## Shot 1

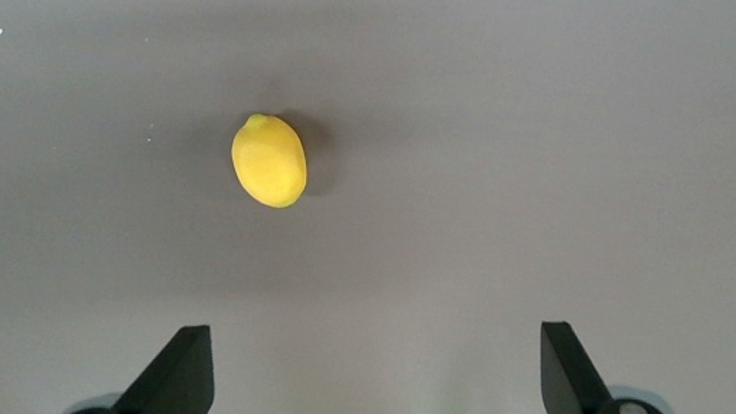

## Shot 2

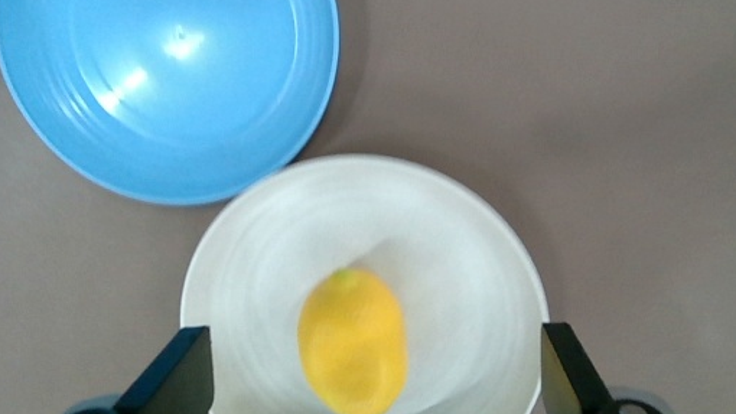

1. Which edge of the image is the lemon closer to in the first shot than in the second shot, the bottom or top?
Top
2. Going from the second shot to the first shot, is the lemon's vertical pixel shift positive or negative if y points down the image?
Negative
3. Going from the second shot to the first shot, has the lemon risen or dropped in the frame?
Risen
